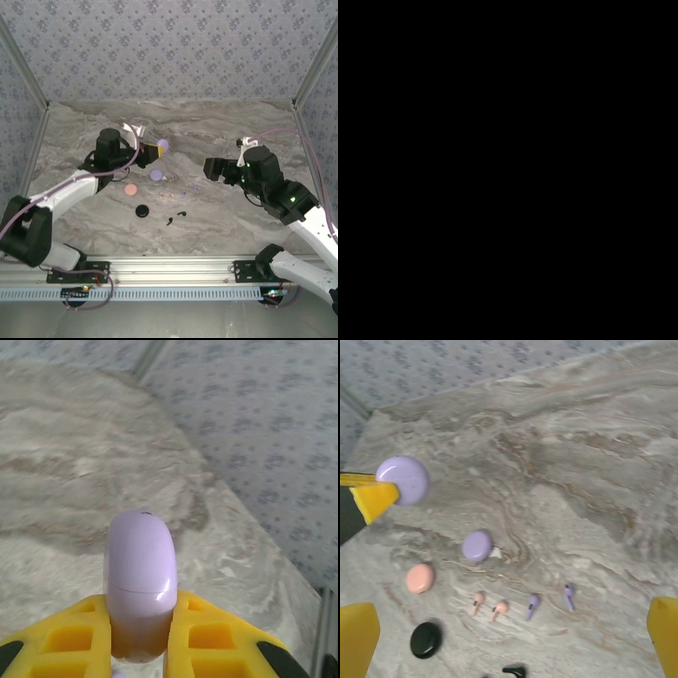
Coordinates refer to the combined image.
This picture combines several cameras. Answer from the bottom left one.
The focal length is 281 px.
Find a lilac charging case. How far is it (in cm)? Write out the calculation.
Location: (140, 556)
Opposite edges: (140, 510), (140, 661)
Size in pixels = 661 - 510 = 151 px
Physical size ≈ 4.4 cm
Distance = focal length · physical size / size in pixels = 281 · 4.4 / 151 = 8.2 cm
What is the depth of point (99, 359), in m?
0.648
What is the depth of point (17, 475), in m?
0.346
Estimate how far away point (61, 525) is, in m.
0.340
